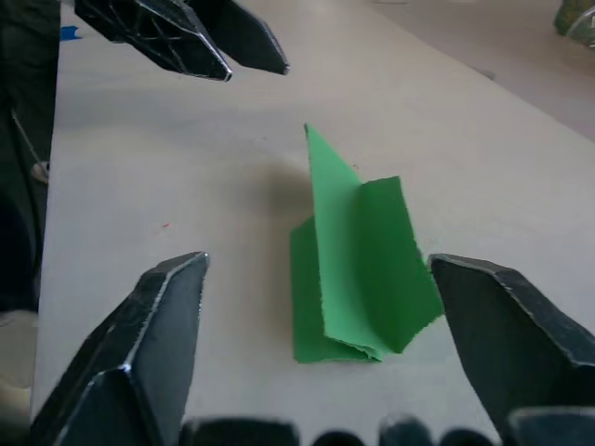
**Say how far the spot at pixel (534,294) is from the spot at pixel (251,32).
A) 342 millimetres B) 749 millimetres C) 156 millimetres**
C)

**Please tell me the depth of the spot at pixel (52,173) as seen from the camera.
A) 218 millimetres B) 114 millimetres**
A)

**Guess how far the spot at pixel (534,294) is from the lens.
A) 44 millimetres B) 71 millimetres**
B)

**How much more depth does the spot at pixel (251,32) have than the spot at pixel (433,256)?
A) 141 millimetres B) 64 millimetres**
B)

**At what distance from the camera does the spot at pixel (200,225) appear?
A) 118 millimetres B) 323 millimetres C) 195 millimetres**
C)

**How far off is the spot at pixel (239,383) from whoever took this picture?
A) 133 millimetres B) 42 millimetres C) 62 millimetres D) 91 millimetres**
A)

**dist the spot at pixel (179,21) to the spot at pixel (52,173)?
A) 1143 millimetres B) 281 millimetres C) 139 millimetres D) 567 millimetres**
C)

**Can you estimate how far the spot at pixel (239,383) is from the spot at pixel (200,225)?
A) 89 millimetres B) 46 millimetres**
A)

